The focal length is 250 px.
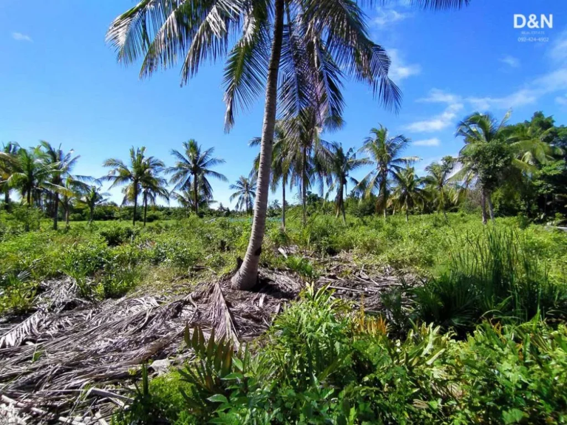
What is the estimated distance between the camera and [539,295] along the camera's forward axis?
7.95 feet

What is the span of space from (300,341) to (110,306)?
12.2ft

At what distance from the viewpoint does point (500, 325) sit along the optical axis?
2584 mm

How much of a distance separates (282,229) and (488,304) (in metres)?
7.72

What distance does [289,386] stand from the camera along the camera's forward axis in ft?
5.53

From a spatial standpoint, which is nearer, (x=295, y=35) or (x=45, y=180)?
(x=295, y=35)

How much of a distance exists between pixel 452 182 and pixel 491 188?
5034 mm

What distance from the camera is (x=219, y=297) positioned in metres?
4.00

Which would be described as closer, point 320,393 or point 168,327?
point 320,393

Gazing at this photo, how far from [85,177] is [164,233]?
17.5m

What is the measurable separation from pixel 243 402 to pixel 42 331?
3.93 meters

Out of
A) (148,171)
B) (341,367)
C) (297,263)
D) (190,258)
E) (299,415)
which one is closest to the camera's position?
(299,415)

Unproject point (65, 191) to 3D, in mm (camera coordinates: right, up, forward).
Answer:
(-15810, 1547, 18406)

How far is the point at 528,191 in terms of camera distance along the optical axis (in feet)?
63.9

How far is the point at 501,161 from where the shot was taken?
15.6 metres

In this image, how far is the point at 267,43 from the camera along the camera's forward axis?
5016mm

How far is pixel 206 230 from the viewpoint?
11578 millimetres

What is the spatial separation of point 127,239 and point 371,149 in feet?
61.4

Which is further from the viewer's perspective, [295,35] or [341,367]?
[295,35]

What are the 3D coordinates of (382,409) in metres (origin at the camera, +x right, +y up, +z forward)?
(0.60, -1.20, 1.54)

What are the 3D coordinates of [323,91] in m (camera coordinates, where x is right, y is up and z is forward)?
(0.81, 2.49, 5.21)

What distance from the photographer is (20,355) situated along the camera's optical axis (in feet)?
9.71

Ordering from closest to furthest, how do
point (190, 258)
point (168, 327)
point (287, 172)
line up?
point (168, 327) → point (190, 258) → point (287, 172)
